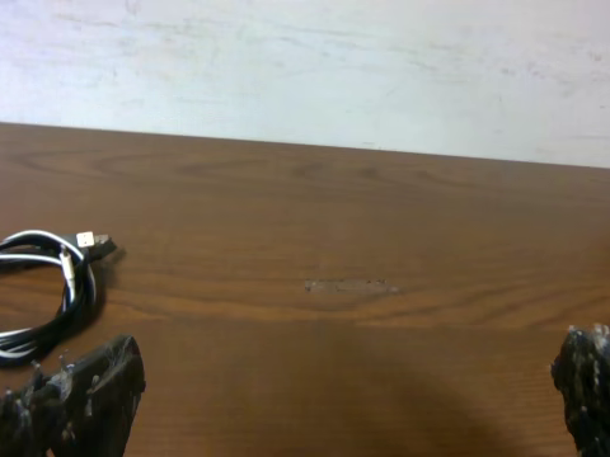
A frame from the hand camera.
Which is closest to the camera between the spot at pixel <192, 295> and the spot at pixel <388, 36>? the spot at pixel <192, 295>
Compute the depth of the spot at pixel <289, 291> in camera coordinates. ~0.351 m
Estimate the distance from the camera to the spot at pixel <376, 161>. ~0.574 m
